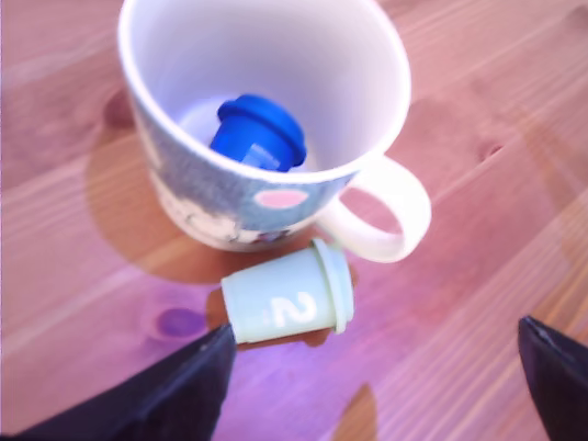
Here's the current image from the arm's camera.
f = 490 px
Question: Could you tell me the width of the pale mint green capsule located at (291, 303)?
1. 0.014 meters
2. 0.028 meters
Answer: 2

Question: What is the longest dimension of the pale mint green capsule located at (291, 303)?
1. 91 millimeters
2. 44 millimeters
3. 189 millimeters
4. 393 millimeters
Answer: 2

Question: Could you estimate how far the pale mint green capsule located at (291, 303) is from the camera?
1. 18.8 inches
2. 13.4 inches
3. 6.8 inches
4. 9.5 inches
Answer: 3

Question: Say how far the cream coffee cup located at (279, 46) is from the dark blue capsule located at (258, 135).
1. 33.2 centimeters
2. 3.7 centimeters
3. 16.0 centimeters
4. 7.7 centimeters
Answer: 2

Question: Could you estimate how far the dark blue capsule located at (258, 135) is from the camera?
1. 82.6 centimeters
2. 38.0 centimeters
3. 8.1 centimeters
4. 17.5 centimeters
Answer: 4

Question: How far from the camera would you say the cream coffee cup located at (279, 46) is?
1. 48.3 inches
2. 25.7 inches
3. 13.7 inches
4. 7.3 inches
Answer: 4

